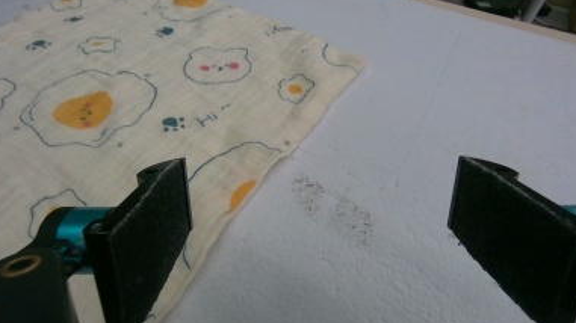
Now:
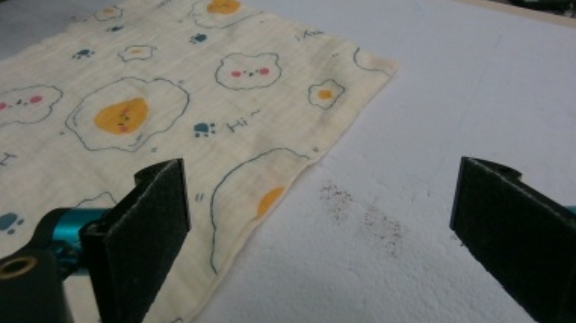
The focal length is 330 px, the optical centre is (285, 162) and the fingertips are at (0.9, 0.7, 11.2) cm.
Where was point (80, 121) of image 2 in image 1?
[37, 115]
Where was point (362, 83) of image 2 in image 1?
[331, 78]
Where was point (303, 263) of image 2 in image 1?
[276, 254]
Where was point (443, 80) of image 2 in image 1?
[408, 76]
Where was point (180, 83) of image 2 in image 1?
[147, 77]
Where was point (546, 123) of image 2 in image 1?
[501, 116]
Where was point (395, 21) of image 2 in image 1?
[361, 19]
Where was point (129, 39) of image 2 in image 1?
[90, 31]
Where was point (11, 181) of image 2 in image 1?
out of view
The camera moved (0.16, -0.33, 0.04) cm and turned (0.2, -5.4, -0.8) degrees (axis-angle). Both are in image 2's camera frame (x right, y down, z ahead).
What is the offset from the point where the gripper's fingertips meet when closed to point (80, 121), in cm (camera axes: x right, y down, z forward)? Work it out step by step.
Match in image 1: (37, 115)
Lens distortion: small
Corrected for the turn = (37, 115) rotated by (-0.2, 5.4, 0.8) degrees = (83, 116)
Shift in y = 116 - 121 = -5 px, too small to triangulate
Depth ≈ 22.5 cm
Right of the camera = (x - centre x) × depth / focal length = (80 - 285) × 22.5 / 330 = -14.0 cm
Down from the camera = (y - centre y) × depth / focal length = (121 - 162) × 22.5 / 330 = -2.8 cm
From the fingertips = (right, down, depth) - fingertips = (-14.0, -2.8, 22.5) - (0.9, 0.7, 11.2) = (-14.9, -3.5, 11.3) cm
Would the fingertips close on that exact spot? no
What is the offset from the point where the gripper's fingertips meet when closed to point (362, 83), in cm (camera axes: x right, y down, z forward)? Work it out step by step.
Match in image 1: (331, 78)
Lens distortion: small
Corrected for the turn = (331, 78) rotated by (-0.2, 5.4, 0.8) degrees = (364, 79)
Shift in y = 79 - 83 = -4 px, too small to triangulate
Depth ≈ 24.7 cm
Right of the camera = (x - centre x) × depth / focal length = (362 - 285) × 24.7 / 330 = 5.8 cm
Down from the camera = (y - centre y) × depth / focal length = (83 - 162) × 24.7 / 330 = -5.9 cm
From the fingertips = (right, down, depth) - fingertips = (5.8, -5.9, 24.7) - (0.9, 0.7, 11.2) = (4.9, -6.6, 13.5) cm
Would the fingertips close on that exact spot? no
